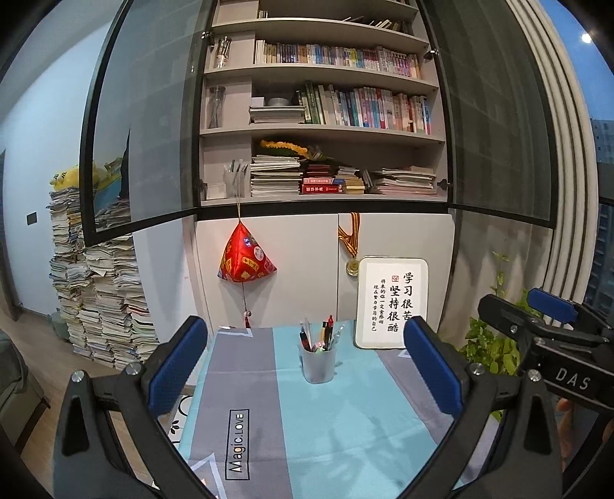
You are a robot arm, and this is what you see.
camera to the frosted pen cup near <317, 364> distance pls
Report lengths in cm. 44.0 cm
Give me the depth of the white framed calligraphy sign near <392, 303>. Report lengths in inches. 22.6 in
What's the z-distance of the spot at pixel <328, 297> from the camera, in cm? 90.5 cm
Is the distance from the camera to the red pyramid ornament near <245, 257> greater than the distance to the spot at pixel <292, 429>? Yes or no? Yes
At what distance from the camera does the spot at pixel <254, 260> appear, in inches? 28.5 in
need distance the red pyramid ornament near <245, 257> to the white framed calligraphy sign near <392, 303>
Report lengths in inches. 17.4 in
